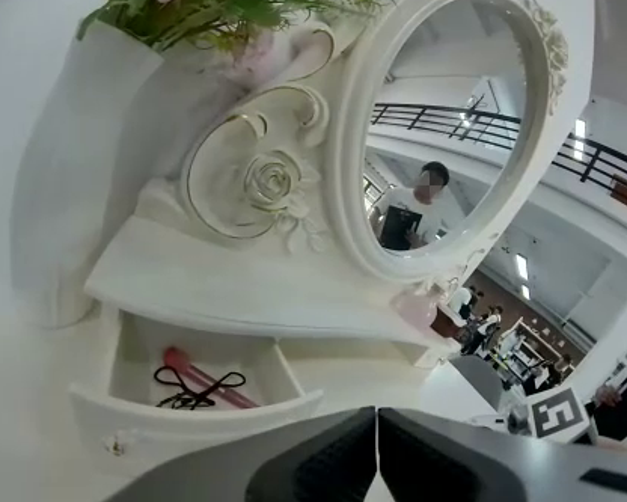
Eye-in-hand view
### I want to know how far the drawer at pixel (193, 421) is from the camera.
0.105 m

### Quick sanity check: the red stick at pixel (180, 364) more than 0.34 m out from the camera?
nope

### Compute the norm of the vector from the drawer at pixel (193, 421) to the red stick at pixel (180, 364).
0.109 m

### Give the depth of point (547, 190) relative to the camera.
1.722 m

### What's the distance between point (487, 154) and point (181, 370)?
3.695 m

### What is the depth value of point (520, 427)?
0.134 m

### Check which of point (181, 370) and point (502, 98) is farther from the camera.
point (502, 98)

